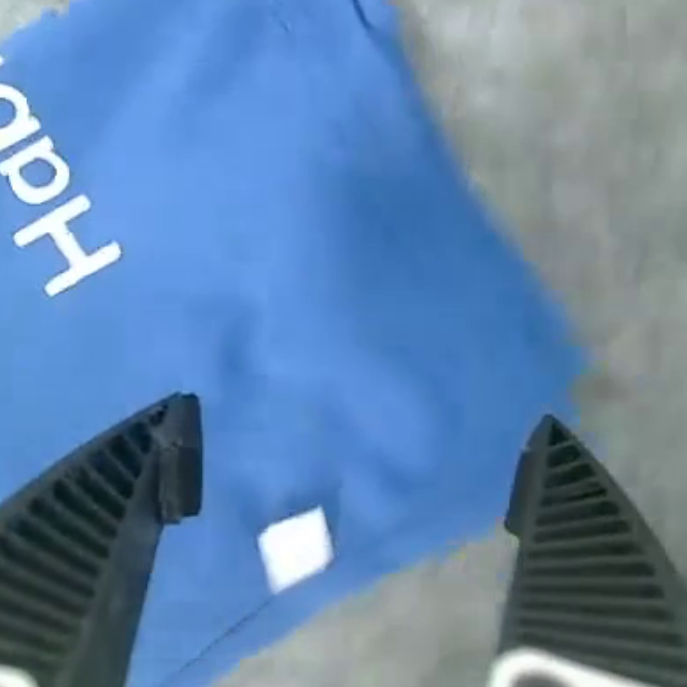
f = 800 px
the small white tag at (293, 545) grasp width - 19 mm
distance from the small white tag at (293, 545) to the blue shirt at (206, 183) - 100 mm
